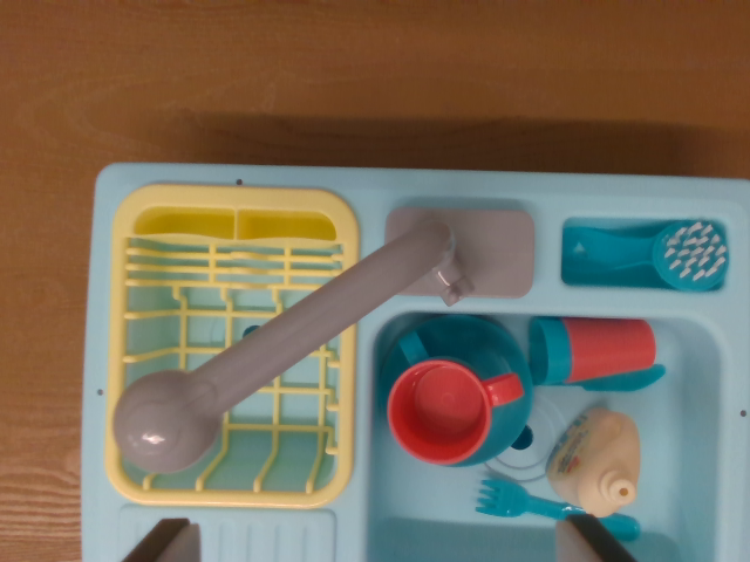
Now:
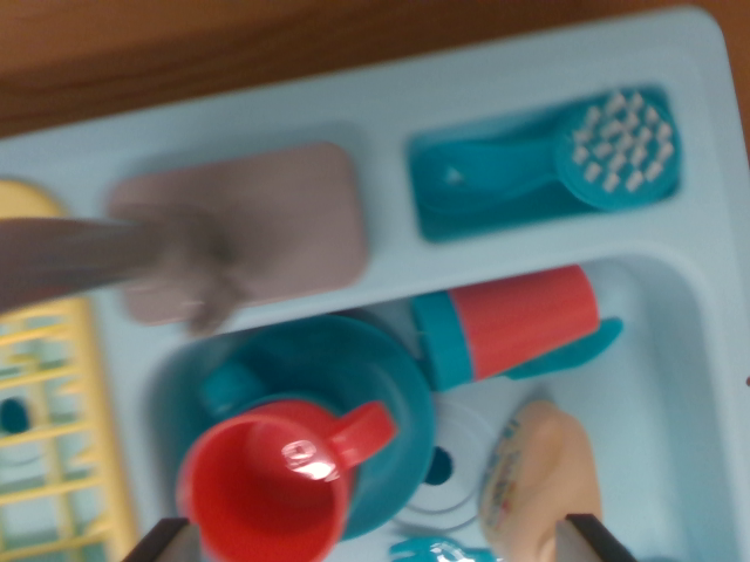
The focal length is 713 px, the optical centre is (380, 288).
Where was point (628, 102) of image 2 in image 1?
[703, 228]
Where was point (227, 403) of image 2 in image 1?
[416, 355]
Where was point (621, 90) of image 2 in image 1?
[701, 220]
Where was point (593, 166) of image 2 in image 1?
[676, 261]
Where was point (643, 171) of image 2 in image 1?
[706, 270]
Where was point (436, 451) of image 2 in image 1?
[524, 426]
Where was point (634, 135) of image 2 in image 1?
[703, 248]
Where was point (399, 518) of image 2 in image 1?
[489, 464]
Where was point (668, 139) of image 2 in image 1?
[723, 255]
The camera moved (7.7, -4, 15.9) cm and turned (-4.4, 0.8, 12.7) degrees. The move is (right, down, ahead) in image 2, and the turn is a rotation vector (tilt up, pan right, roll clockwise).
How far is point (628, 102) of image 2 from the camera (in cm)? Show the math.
Same point in image 1: (703, 228)
Lens distortion: small
Without the rotation = (703, 228) rotated by (4.4, -0.8, -12.7) degrees = (668, 104)
Shift in x = 668 - 628 = 40 px
Pixels from centre = 668 - 380 = 288 px
Depth = (focal length * move right - pixels from centre * move ahead) / shift = (713 * 7.7 - 288 * 15.9) / 40 = (5490.1 - 4579.2) / 40 = 910.9 / 40 = 22.8 cm
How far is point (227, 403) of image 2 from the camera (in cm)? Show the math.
Same point in image 1: (416, 355)
Lens distortion: small
Without the rotation = (416, 355) rotated by (4.4, -0.8, -12.7) degrees = (414, 292)
Shift in x = 414 - 227 = 187 px
Pixels from centre = 414 - 380 = 34 px
Depth = (focal length * move right - pixels from centre * move ahead) / shift = (713 * 7.7 - 34 * 15.9) / 187 = (5490.1 - 540.6) / 187 = 4949.5 / 187 = 26.5 cm
